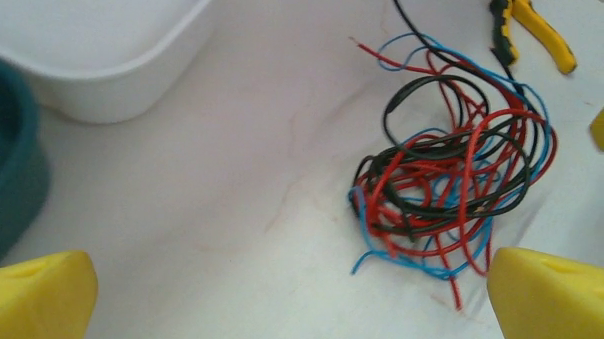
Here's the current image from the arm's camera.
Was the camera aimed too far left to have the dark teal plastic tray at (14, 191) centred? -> No.
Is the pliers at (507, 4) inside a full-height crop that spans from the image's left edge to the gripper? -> No.
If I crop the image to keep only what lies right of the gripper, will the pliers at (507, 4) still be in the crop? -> Yes.
